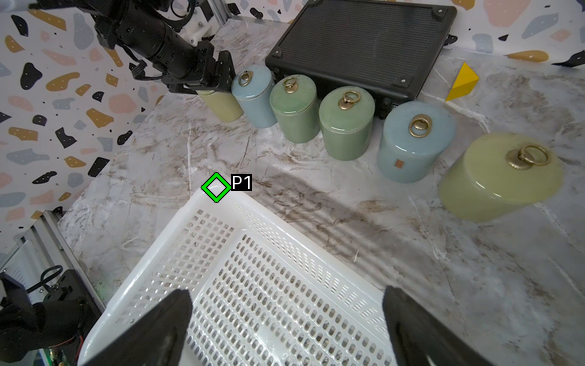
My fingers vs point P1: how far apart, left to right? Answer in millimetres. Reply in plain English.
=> Best guess: 101 millimeters left.
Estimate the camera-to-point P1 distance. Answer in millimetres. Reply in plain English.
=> 282 millimeters.
